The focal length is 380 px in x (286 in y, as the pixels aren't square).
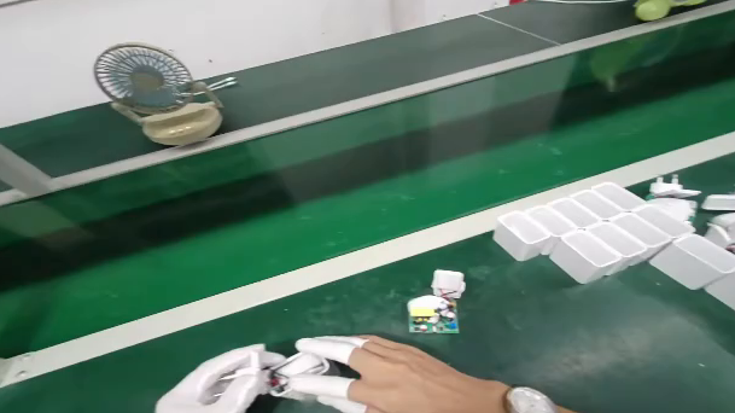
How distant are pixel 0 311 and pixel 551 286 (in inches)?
29.67

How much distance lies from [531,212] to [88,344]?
0.578 meters

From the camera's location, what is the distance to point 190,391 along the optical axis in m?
0.311

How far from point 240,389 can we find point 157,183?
0.571 m

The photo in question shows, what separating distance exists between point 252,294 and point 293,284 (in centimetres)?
5.4

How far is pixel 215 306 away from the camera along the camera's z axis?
1.523ft

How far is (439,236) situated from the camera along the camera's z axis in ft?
1.618

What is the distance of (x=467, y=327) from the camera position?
40.1 centimetres

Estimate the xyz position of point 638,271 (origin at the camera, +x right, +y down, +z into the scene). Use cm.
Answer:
(31.7, 10.0, 43.8)

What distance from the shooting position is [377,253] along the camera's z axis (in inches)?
19.15

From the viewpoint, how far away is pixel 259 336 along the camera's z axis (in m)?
0.422

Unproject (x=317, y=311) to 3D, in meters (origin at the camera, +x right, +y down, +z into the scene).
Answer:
(-0.060, 0.165, 0.439)

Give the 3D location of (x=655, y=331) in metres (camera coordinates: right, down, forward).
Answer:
(0.297, 0.171, 0.382)

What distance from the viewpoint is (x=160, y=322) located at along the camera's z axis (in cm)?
45.8

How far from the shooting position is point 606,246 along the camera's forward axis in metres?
0.405

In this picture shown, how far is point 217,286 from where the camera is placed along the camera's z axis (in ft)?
1.617

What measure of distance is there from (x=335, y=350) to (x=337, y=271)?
15.9 centimetres
